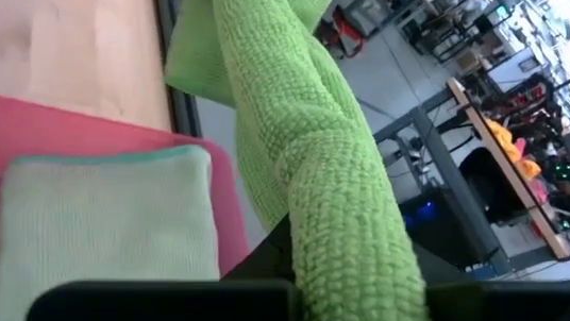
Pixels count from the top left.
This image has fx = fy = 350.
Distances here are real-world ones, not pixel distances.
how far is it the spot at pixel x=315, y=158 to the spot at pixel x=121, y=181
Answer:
16.8 centimeters
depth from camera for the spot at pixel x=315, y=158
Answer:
8.6 centimeters
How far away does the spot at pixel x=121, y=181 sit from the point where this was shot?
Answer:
21.4 centimeters
